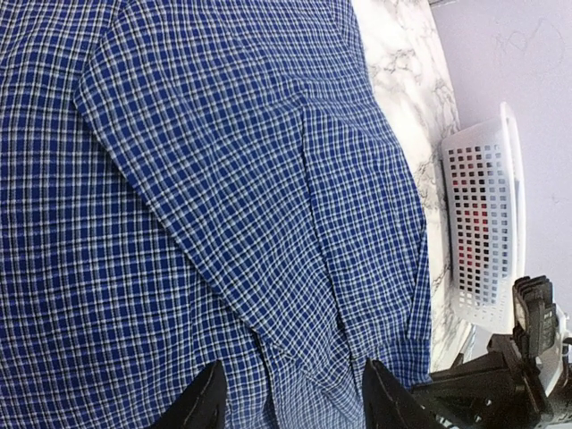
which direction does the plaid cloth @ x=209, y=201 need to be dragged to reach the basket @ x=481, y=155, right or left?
Right.
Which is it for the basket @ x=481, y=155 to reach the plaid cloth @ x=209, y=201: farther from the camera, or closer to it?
Closer.
